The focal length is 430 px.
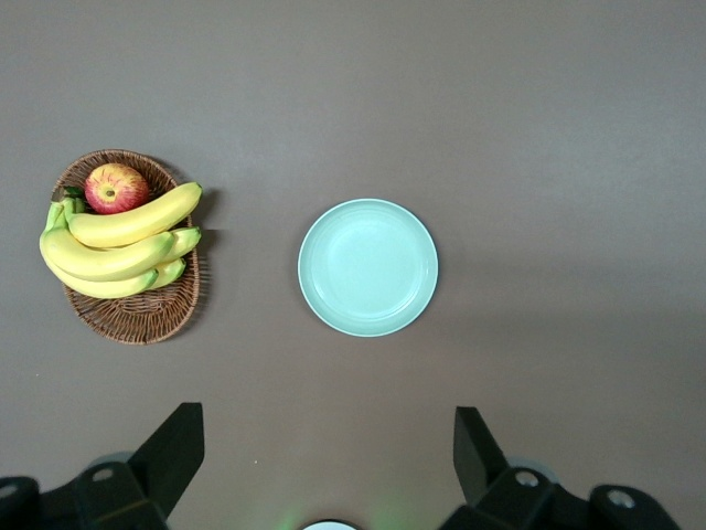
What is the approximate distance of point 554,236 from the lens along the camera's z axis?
618 millimetres

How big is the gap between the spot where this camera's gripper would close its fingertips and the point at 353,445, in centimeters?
56.0

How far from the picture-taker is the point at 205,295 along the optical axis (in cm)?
64.7

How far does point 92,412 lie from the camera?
685mm

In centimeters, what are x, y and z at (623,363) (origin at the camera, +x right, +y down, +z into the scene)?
(40.7, 14.3, 64.5)

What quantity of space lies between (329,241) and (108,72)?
0.392 meters

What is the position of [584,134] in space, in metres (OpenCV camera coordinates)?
(0.319, -0.190, 0.595)

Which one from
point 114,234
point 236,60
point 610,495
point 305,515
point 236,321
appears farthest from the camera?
point 305,515

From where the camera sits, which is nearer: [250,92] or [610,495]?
[610,495]

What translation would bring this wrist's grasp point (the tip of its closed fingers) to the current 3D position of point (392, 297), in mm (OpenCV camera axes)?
(63, -21, 466)

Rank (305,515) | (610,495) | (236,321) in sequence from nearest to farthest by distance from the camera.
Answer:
(610,495) < (236,321) < (305,515)

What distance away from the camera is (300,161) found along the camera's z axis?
2.007ft

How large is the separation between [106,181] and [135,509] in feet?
1.880

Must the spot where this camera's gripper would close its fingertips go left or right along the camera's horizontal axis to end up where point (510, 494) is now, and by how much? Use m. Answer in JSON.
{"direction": "right", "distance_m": 0.046}

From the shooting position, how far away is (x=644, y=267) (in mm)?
621

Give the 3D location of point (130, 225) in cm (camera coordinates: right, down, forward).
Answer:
(-29.1, -5.7, 54.9)

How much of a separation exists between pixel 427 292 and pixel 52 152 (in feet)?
1.914

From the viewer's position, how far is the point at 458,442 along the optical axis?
14.3 centimetres

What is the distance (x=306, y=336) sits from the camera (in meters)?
0.653

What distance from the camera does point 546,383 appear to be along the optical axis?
653 millimetres

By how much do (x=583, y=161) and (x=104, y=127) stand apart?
686 mm

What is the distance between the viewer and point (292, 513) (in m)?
0.704

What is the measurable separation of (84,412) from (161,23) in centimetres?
60.4

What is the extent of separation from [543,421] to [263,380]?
1.450ft

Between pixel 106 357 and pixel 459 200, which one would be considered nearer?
pixel 459 200

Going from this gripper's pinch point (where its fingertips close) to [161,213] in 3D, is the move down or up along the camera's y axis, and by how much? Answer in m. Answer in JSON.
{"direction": "up", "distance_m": 0.135}

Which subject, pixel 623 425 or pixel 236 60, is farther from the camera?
pixel 623 425
